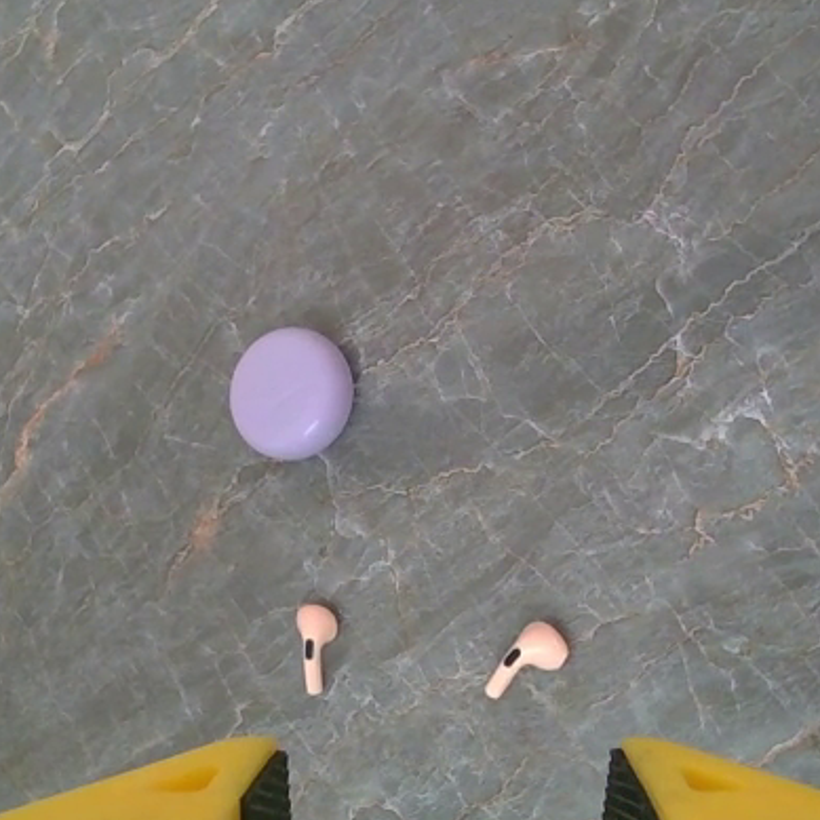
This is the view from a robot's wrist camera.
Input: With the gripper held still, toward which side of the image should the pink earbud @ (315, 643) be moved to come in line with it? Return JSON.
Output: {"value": "right"}
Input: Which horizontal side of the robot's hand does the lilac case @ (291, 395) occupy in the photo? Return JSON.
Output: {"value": "left"}
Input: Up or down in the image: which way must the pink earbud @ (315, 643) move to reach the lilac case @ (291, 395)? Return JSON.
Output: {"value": "up"}
